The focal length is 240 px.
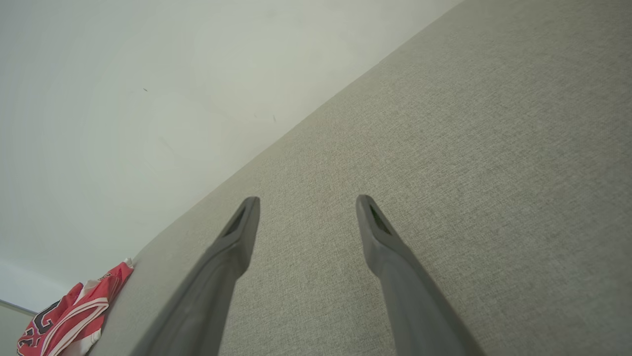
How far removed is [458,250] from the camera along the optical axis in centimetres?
14.8

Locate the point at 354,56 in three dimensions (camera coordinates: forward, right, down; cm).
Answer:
(55.0, 8.7, -32.1)

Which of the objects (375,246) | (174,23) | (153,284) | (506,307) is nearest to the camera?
(375,246)

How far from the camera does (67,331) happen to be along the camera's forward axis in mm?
392

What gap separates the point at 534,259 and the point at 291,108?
57.8 cm

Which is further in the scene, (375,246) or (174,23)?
(174,23)

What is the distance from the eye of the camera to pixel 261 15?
19.45 inches

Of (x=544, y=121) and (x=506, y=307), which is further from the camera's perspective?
(x=544, y=121)

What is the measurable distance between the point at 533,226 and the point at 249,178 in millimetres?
362

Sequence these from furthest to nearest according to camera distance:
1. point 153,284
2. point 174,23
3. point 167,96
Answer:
point 167,96
point 174,23
point 153,284

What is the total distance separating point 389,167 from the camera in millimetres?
214

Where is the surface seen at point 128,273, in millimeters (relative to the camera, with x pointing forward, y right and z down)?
(503, -406, 167)

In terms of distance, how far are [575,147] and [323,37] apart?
1.711 ft

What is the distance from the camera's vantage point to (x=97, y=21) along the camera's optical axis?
47.5 centimetres

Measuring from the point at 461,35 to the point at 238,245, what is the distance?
358 mm

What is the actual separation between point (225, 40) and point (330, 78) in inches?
9.66

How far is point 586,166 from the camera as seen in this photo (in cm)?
13.0

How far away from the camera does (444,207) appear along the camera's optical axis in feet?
0.546

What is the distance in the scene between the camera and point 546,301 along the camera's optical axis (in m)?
0.114

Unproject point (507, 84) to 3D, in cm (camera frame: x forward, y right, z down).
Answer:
(19.2, 15.7, -9.1)

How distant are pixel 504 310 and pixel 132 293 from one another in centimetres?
52.7

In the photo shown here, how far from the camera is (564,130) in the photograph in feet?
0.481
